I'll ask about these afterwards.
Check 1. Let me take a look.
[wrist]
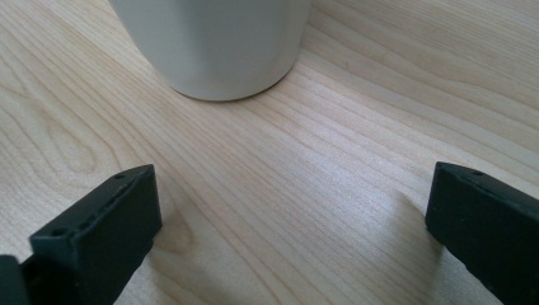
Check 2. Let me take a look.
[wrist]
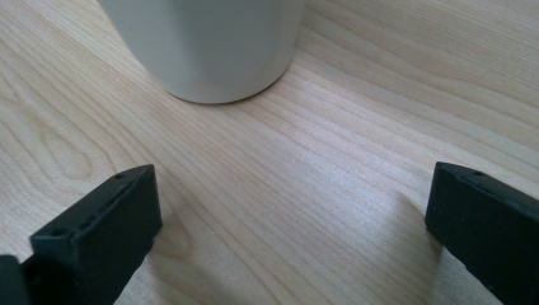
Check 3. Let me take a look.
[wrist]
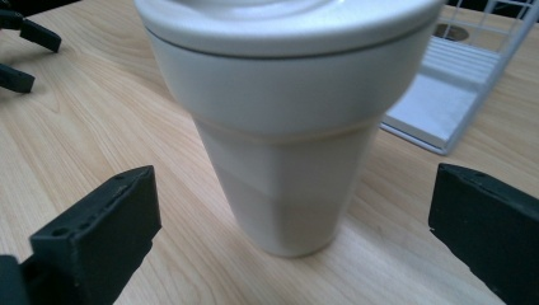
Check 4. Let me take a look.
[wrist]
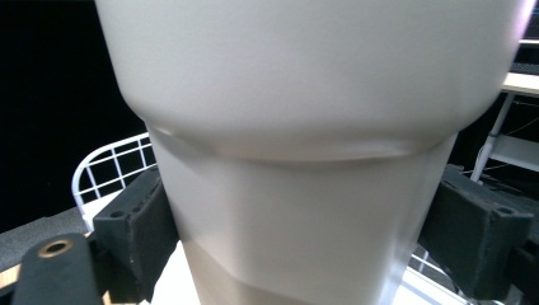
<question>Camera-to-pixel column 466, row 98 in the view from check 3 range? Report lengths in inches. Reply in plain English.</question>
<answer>About 8.8 in.</answer>
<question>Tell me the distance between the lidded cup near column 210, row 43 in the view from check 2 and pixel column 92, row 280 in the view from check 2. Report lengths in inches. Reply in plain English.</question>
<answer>Looks like 2.7 in.</answer>
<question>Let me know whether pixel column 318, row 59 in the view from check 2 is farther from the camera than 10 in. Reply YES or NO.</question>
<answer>NO</answer>
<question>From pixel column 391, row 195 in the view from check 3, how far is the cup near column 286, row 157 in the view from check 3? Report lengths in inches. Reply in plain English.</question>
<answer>I'd say 4.9 in.</answer>
